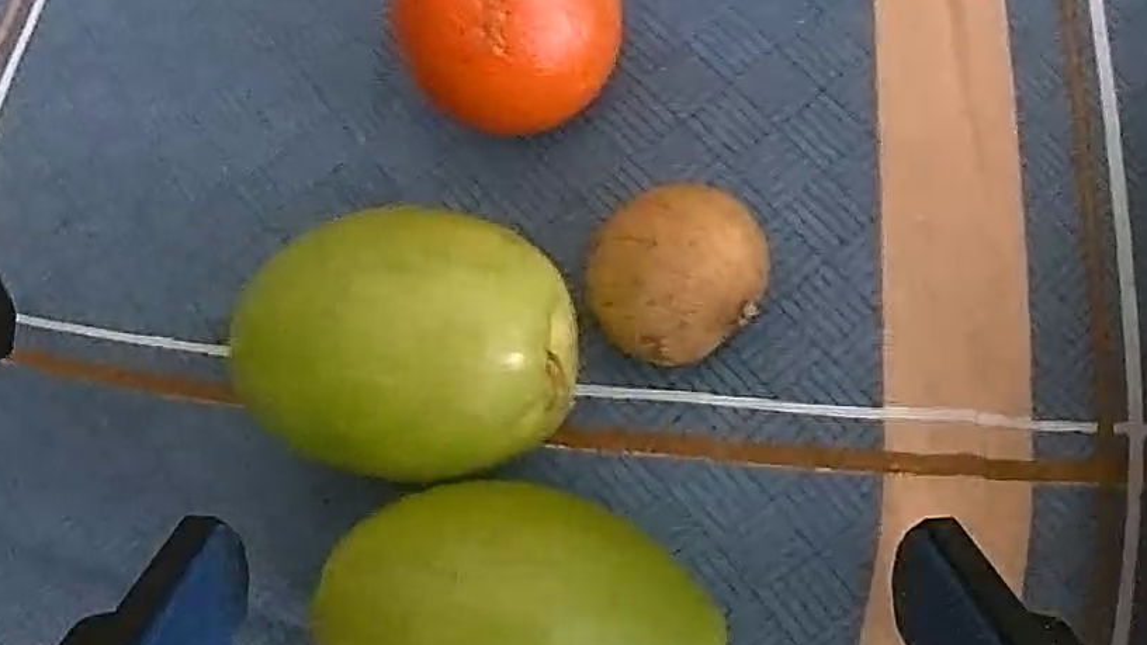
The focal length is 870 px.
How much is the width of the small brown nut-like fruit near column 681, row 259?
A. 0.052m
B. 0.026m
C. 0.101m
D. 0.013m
B. 0.026m
